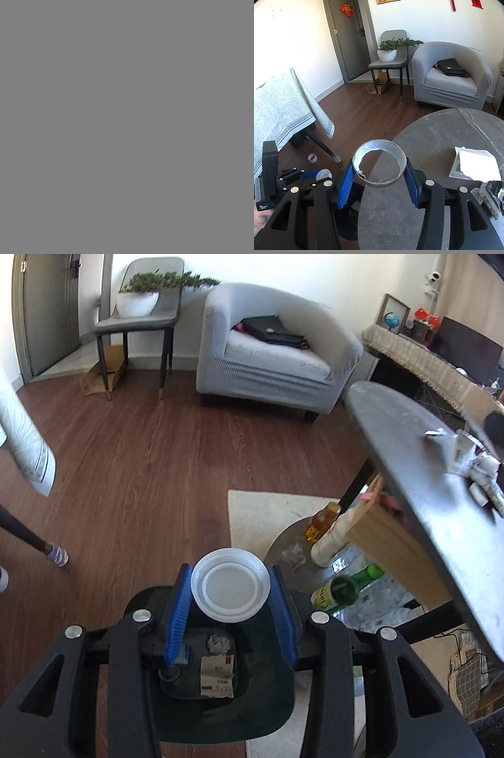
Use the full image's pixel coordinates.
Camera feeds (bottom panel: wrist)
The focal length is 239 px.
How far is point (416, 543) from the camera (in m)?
0.23
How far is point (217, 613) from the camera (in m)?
0.11
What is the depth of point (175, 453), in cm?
87.0
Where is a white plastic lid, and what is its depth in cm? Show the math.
Location: (229, 589)
Opposite edges: (195, 602), (266, 567)
Span in pixels = sqrt((266 - 195)**2 + (602 - 567)**2) = 79 px
Physical span ~ 3.9 cm
Depth = focal length * physical span / span in pixels = 239 * 3.9 / 79 = 11.8 cm
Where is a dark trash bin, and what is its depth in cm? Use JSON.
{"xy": [243, 699], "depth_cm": 40.8}
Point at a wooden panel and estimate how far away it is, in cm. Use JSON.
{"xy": [382, 533], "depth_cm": 26.5}
